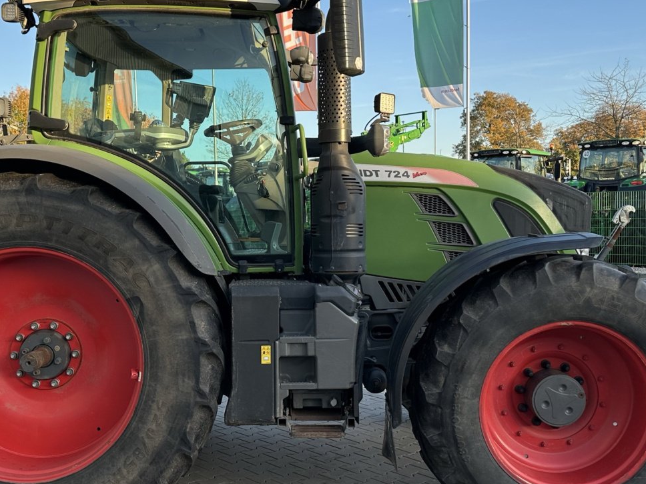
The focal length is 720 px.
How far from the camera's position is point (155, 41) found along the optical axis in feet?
11.1

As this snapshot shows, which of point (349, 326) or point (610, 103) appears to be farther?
point (610, 103)

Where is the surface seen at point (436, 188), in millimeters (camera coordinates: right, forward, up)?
(574, 3740, 276)

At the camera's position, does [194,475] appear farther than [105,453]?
Yes

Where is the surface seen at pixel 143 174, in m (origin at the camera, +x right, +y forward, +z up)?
(-0.83, 3.26, 0.31)

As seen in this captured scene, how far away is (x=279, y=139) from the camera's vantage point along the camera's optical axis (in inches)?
135

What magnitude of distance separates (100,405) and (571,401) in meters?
2.10

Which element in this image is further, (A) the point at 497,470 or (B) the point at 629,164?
(B) the point at 629,164

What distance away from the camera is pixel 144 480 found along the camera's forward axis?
2945 mm

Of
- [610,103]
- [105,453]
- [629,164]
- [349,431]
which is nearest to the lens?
[105,453]

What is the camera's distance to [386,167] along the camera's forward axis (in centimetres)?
377

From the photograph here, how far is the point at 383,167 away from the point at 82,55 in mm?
1604

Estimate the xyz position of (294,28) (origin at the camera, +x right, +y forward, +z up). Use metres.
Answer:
(-0.13, 3.33, 0.99)

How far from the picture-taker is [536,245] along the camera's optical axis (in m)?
3.12

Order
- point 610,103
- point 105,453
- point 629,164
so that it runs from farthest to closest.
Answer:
point 610,103 > point 629,164 > point 105,453

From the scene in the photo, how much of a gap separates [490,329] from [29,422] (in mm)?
2097

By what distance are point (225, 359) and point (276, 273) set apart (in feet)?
1.68

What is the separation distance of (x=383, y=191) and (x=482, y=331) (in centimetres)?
97

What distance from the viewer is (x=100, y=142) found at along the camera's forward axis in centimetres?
337

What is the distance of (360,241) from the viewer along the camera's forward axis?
3307 millimetres

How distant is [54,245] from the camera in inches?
117

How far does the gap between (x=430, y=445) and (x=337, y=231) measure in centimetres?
100

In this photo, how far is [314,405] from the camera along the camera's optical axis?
324 cm
